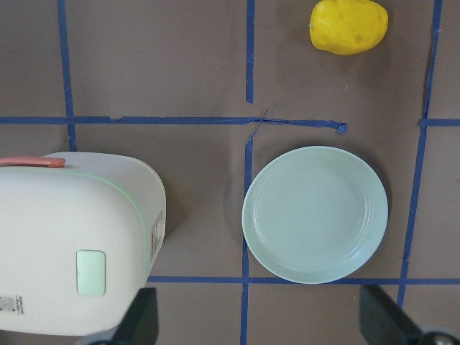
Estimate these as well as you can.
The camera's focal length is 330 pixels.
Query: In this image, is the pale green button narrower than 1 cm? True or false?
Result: false
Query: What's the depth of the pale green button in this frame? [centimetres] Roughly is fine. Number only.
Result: 30
